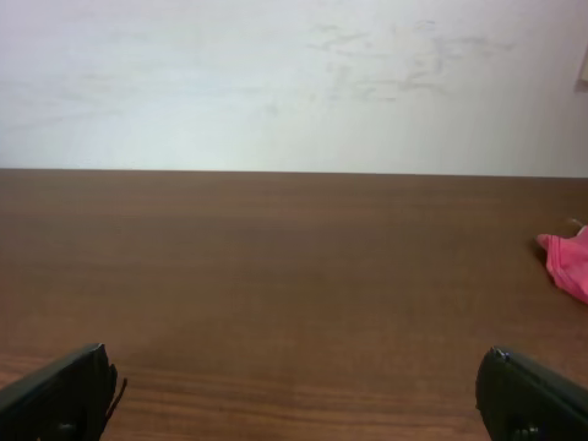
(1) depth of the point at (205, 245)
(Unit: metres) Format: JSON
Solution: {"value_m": 0.449}
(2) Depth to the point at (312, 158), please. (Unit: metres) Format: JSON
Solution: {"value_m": 0.615}
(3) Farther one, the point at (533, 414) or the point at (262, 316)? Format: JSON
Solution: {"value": "point at (262, 316)"}
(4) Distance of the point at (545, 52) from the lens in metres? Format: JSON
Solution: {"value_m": 0.516}
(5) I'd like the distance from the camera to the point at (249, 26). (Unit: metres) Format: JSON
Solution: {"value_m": 0.533}
